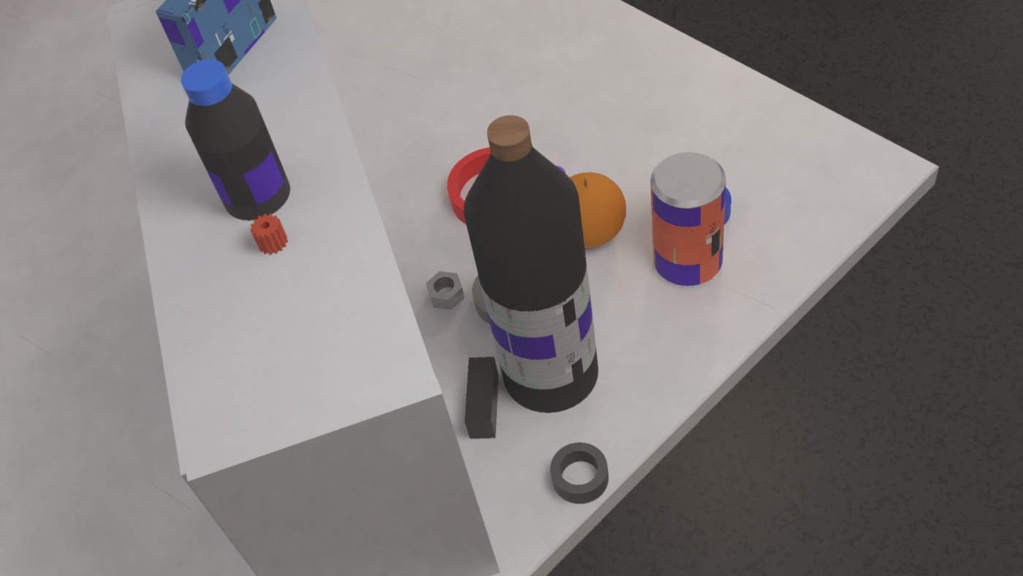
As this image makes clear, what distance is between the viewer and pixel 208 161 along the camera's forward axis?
30.47 inches

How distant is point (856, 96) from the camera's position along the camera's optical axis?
7.454 feet

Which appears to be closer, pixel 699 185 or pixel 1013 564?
pixel 699 185

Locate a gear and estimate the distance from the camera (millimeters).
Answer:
(269,234), 781 millimeters

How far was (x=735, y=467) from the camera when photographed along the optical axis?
5.952ft

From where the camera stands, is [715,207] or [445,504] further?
[715,207]

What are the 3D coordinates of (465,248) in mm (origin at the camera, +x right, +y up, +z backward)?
(-47, 39, -1140)

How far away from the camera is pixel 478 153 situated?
1.184m

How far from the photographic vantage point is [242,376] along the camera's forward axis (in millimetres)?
735

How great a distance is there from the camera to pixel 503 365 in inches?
38.84

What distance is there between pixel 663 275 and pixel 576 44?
1.172 feet

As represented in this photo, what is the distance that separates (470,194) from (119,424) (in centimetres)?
44.6

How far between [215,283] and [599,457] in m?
0.360

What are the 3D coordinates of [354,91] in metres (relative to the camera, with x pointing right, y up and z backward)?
(-0.181, 0.225, -1.302)

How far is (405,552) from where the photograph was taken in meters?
0.849

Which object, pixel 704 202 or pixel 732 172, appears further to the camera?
pixel 732 172

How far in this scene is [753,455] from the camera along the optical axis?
182.3 centimetres

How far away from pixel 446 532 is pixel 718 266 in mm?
388
